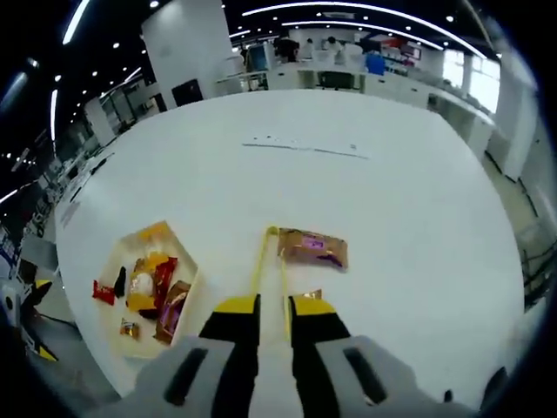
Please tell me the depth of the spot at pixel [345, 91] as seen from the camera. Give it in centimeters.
It's 231.8 cm away.
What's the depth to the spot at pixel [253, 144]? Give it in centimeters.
Roughly 40.6 cm.
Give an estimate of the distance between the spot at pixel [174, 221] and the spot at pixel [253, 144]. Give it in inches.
That's roughly 9.7 in.
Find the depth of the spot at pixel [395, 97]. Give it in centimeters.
The camera is 136.2 cm from the spot at pixel [395, 97].
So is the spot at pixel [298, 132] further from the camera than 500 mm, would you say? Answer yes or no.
No.
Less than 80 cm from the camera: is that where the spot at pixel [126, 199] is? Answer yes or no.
Yes.
